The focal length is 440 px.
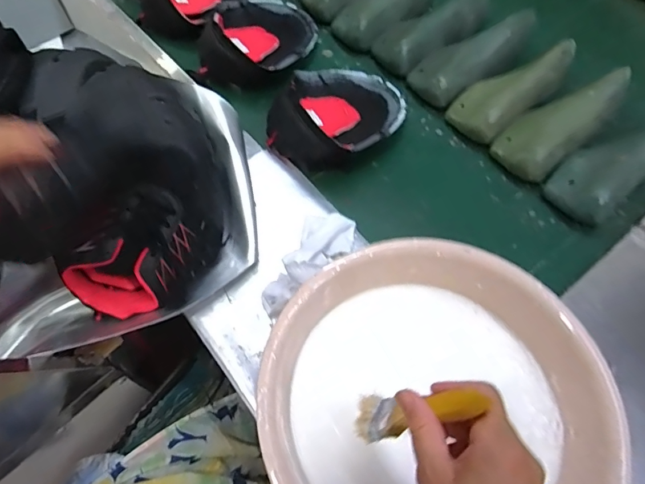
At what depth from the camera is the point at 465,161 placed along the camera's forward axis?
0.73 m

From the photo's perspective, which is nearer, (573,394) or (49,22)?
(573,394)

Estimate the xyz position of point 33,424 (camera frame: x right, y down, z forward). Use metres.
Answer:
(-0.337, 0.213, 0.491)

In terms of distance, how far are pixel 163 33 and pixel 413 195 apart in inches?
23.15

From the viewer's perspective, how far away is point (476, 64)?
0.78 meters

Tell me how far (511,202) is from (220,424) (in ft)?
1.74

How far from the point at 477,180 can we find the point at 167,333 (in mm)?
551

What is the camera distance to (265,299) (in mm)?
553

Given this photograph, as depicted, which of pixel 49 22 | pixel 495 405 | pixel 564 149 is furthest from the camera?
pixel 49 22

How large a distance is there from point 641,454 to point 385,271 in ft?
1.13

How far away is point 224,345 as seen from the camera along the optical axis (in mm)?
525

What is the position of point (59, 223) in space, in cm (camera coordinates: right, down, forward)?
(-25.0, -1.8, 40.2)

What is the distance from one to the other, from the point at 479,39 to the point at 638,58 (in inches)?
11.01

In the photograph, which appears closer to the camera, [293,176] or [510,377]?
[510,377]

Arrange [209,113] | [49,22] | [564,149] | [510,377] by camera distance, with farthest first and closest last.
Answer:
1. [49,22]
2. [564,149]
3. [209,113]
4. [510,377]

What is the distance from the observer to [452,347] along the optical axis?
513mm

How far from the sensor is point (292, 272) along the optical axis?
523 mm

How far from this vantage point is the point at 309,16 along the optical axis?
866mm

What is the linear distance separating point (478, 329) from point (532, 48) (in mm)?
608

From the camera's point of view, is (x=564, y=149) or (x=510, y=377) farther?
(x=564, y=149)

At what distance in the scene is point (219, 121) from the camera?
623mm

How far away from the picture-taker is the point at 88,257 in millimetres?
468

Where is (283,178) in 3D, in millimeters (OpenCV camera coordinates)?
(-61, -95, 669)
